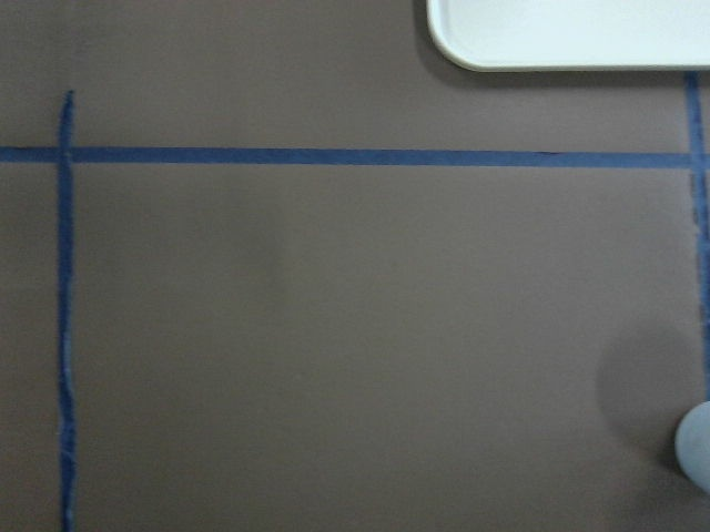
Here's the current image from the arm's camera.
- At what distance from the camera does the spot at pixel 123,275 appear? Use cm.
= 32.3
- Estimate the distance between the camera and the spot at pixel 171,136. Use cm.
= 32.6
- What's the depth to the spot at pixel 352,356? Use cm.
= 32.4
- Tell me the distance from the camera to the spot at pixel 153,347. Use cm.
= 32.2
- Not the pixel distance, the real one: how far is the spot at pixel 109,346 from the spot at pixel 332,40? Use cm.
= 23.9
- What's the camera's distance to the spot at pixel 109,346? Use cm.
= 32.1
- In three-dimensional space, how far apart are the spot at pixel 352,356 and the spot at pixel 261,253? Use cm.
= 8.6
